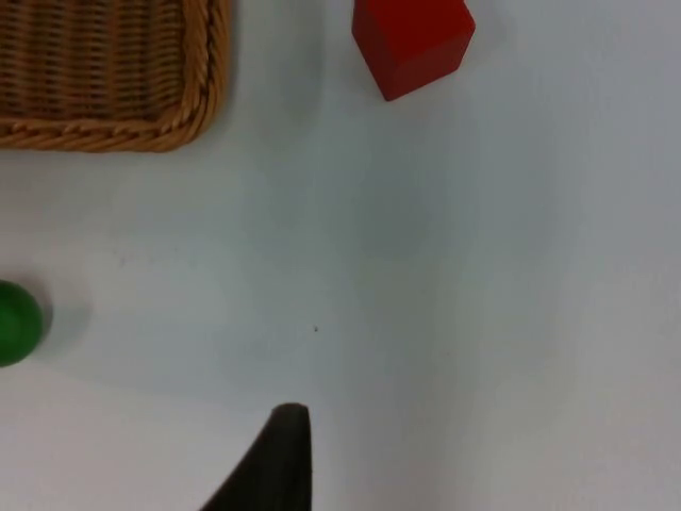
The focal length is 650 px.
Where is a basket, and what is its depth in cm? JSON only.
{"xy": [117, 73], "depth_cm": 36.2}
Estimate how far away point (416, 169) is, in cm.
37.1
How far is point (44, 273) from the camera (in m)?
0.352
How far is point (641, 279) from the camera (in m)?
0.363
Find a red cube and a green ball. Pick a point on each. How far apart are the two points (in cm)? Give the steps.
Red cube: at (412, 42), depth ≈ 33.6 cm
Green ball: at (18, 322), depth ≈ 31.6 cm
Gap across the image ≈ 23.9 cm
Depth gap = 33.6 - 31.6 = 2.0 cm
Total distance = √(gap across the image² + depth gap²) = √(23.9² + 2.0²) = 24.0 cm
